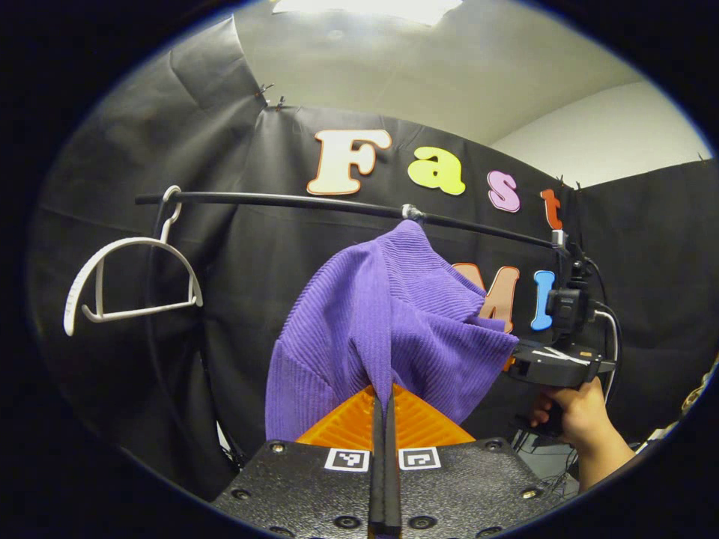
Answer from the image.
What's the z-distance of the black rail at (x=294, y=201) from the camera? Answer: 29.3 cm
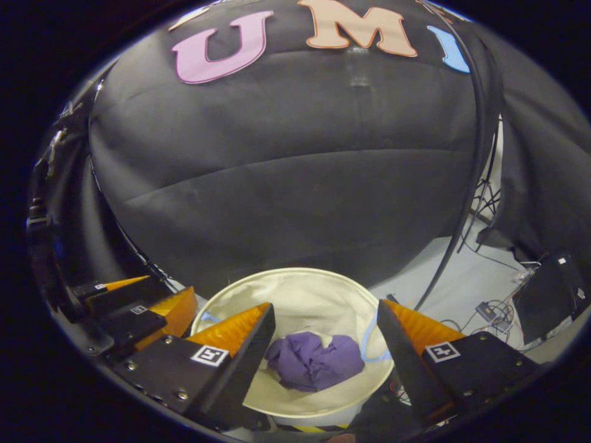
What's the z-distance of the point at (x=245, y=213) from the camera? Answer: 53.9 cm
